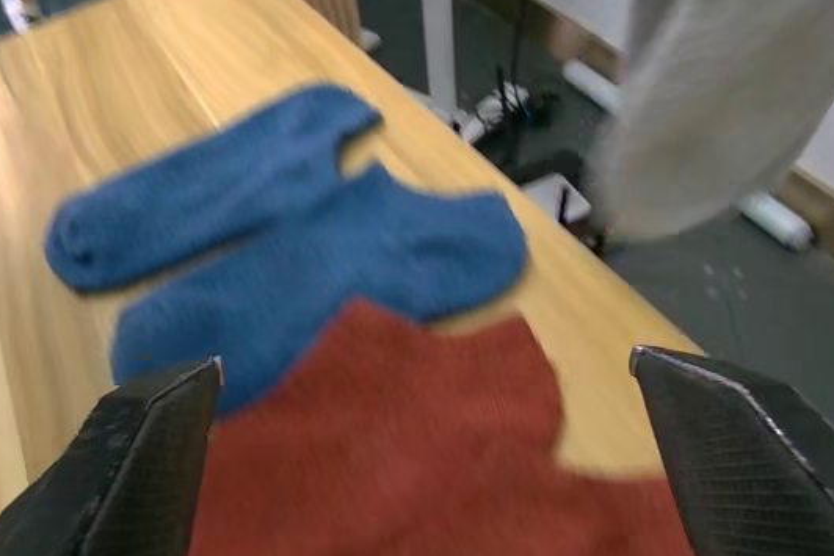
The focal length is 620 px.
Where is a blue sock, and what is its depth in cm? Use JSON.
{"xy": [243, 177], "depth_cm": 29.9}
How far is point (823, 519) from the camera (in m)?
0.06
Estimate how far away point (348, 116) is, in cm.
31.7
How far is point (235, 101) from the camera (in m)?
0.34
